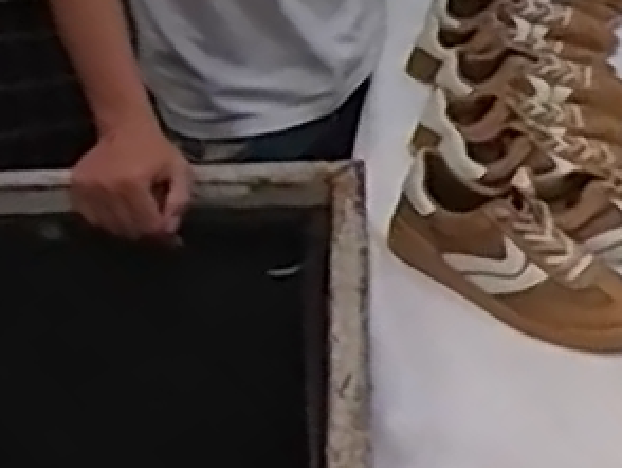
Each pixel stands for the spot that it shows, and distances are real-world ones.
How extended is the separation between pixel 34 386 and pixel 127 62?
1.669 feet

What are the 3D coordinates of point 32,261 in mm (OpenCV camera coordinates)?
(-264, 26, 1121)

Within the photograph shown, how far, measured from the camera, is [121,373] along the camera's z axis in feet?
3.99

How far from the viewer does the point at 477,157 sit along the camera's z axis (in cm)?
116.6

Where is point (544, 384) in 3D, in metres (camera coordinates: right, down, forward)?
(0.195, 0.125, 0.989)

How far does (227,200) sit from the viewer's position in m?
1.04

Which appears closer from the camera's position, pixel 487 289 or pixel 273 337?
pixel 487 289

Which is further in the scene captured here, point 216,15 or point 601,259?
point 216,15

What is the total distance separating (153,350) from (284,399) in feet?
0.48

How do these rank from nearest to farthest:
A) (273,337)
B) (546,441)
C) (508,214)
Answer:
1. (546,441)
2. (508,214)
3. (273,337)

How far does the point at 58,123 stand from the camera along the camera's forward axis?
5.359 ft

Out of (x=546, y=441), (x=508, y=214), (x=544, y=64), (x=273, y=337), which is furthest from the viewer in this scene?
(x=544, y=64)

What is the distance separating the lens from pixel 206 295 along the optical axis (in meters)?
1.15

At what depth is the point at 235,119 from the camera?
4.391ft

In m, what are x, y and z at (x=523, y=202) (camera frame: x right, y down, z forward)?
(0.186, -0.028, 1.037)

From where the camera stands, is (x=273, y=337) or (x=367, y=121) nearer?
(x=273, y=337)

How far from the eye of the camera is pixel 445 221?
1052 millimetres

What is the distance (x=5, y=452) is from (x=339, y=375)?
58.2 centimetres

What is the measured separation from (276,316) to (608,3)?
66.1cm

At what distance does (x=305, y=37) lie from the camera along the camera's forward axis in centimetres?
128.8

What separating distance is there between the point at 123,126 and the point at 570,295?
1.360 feet

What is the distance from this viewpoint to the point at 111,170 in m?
1.02

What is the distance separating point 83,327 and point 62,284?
0.06 metres
